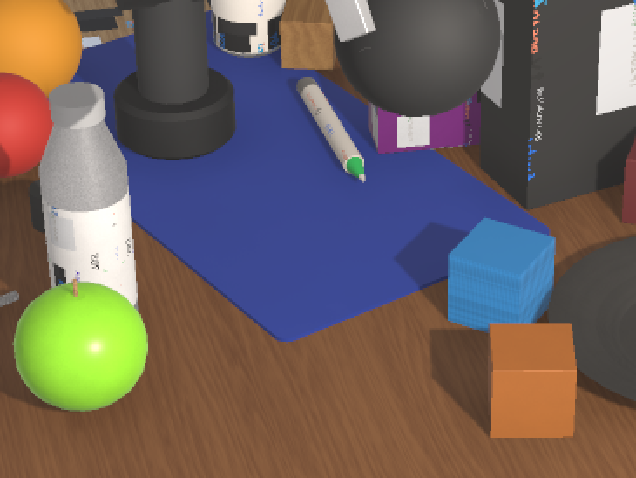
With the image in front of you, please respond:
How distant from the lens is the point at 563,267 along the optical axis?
1363 mm

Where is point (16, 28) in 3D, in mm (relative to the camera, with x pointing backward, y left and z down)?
(-1498, 199, -139)

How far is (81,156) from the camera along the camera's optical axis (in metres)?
1.25

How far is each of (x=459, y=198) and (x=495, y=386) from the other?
0.25m

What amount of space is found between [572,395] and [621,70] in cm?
28.0

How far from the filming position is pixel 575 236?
1394 mm

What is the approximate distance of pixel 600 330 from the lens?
1289 mm

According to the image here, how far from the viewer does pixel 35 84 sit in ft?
4.80

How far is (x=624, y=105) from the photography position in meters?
1.41

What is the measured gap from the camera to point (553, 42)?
4.474ft

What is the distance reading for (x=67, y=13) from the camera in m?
1.52

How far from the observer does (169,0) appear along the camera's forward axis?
4.696 ft

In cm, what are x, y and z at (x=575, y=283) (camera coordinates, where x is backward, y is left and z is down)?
(-132.1, -15.4, 2.6)

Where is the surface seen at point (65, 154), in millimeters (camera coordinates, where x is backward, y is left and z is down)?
(-1247, 140, -47)
